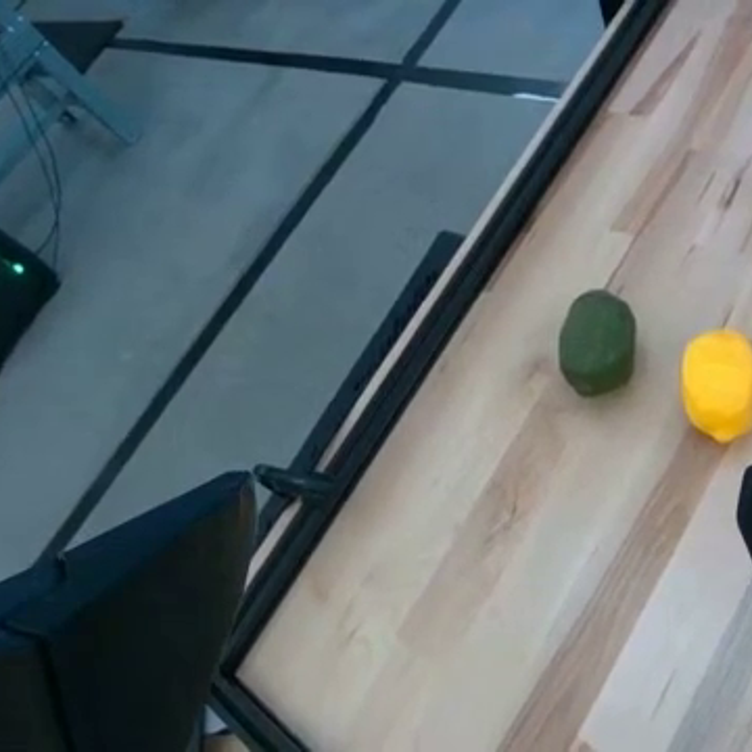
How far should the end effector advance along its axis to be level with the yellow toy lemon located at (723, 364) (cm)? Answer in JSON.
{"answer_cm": 28.6}

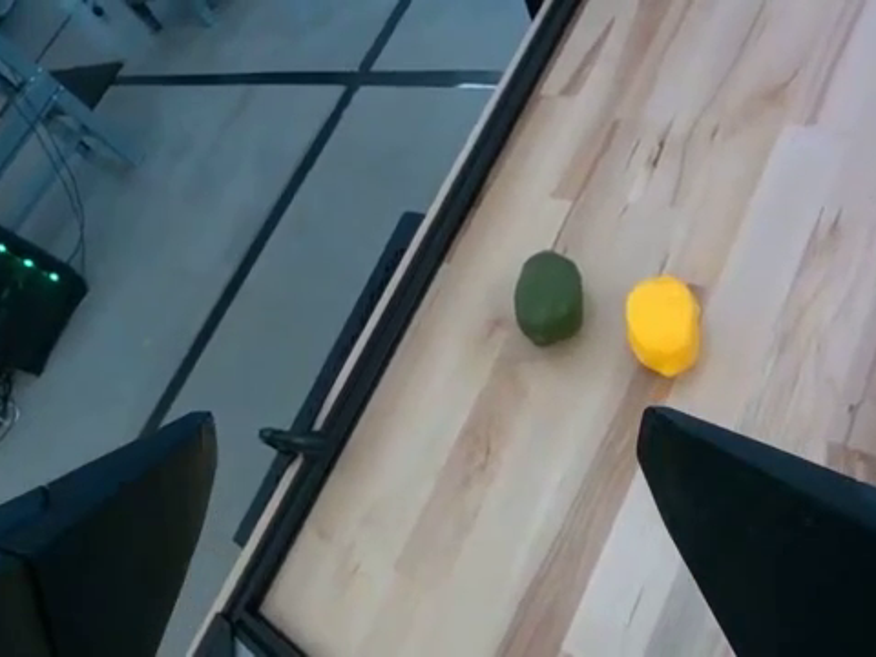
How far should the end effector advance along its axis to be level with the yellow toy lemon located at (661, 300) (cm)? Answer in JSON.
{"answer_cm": 28.5}

